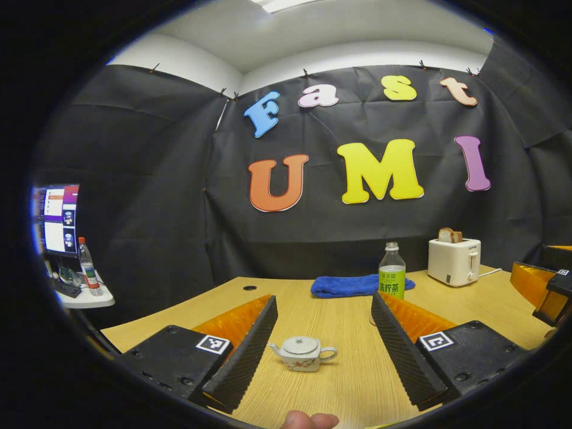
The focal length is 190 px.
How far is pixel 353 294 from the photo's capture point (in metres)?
0.517

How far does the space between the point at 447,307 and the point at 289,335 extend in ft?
1.278

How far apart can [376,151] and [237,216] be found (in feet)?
2.413

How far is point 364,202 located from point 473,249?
0.465 metres

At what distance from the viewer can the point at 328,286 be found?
1.867 feet

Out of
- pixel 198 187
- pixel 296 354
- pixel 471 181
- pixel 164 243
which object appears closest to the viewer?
pixel 296 354

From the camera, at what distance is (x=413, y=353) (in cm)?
4.8

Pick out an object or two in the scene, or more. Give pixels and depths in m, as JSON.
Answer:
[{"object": "teapot", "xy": [302, 353], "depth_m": 0.192}]

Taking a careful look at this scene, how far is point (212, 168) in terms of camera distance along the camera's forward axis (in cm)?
102.7

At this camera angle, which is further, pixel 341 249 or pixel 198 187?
pixel 198 187

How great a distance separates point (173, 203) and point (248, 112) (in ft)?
2.491

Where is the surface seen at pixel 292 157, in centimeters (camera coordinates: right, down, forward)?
(2.2, -31.6, 88.5)

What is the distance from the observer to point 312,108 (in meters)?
0.882

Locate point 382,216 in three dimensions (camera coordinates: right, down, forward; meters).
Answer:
(0.372, 0.008, 0.668)

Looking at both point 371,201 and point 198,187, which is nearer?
point 371,201

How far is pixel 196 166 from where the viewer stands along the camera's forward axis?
0.976m

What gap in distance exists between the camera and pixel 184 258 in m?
0.852

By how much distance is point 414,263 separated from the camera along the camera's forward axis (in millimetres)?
604
